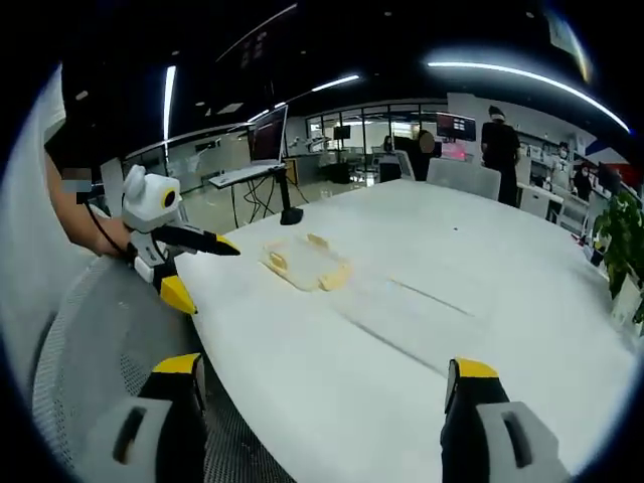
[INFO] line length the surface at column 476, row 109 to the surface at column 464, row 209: 435.7 cm
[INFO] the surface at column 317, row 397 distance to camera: 17.6 cm
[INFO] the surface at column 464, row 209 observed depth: 62.8 cm
